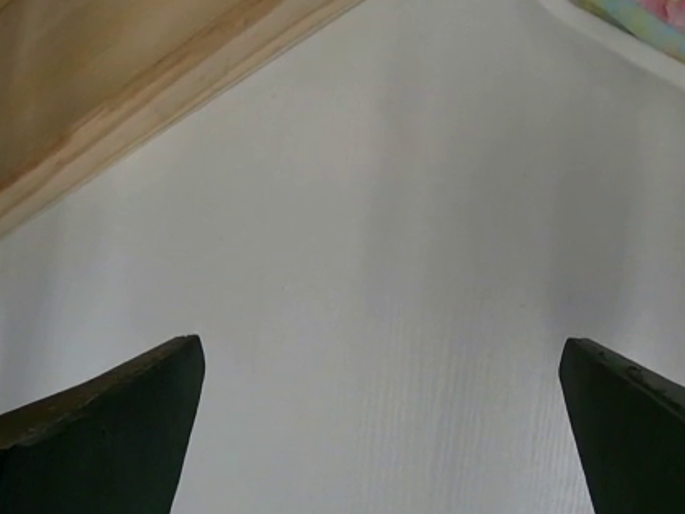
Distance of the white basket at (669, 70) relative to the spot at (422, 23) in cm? Going straight from the spot at (422, 23) to the white basket at (669, 70) covers 19 cm.
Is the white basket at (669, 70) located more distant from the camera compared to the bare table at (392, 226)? Nope
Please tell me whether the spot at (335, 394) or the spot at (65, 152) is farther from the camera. Of the spot at (335, 394) and the spot at (65, 152), the one with the larger depth is the spot at (65, 152).
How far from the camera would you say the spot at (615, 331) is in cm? The spot at (615, 331) is at a depth of 34 cm.
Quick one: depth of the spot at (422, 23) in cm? The camera is separated from the spot at (422, 23) by 42 cm.
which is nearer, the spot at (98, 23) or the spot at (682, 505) The spot at (98, 23) and the spot at (682, 505) differ in depth, and the closer of them is the spot at (682, 505).
